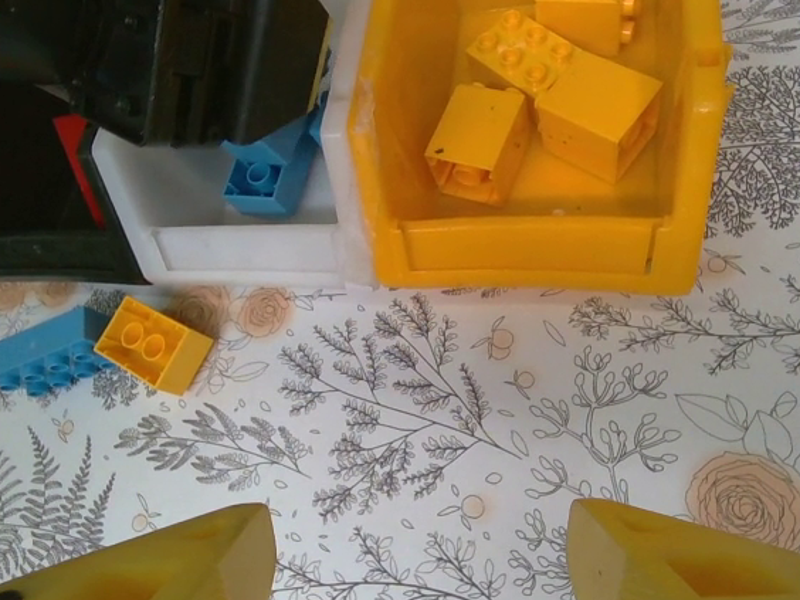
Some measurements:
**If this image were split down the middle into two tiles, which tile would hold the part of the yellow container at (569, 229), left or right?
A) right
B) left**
A

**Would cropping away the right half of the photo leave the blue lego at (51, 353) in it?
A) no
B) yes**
B

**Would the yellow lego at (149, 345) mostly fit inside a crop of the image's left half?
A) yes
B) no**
A

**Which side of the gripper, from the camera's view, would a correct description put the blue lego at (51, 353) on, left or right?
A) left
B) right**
A

